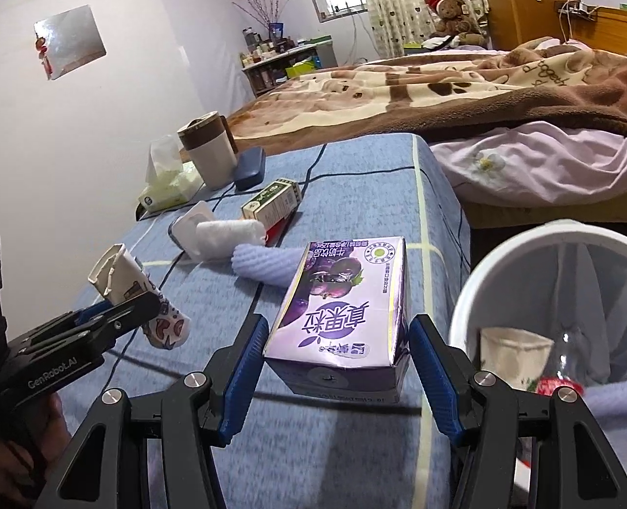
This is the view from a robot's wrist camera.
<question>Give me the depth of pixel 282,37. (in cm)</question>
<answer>About 226.3 centimeters.</answer>
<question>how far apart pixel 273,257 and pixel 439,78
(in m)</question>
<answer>About 0.934 meters.</answer>
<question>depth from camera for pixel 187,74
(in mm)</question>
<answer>About 1675 millimeters.</answer>
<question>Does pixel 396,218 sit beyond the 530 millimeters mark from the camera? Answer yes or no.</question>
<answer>No.</answer>
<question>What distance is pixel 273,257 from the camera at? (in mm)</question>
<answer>About 273 millimeters.</answer>
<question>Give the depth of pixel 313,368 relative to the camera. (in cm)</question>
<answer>About 10.1 centimeters.</answer>
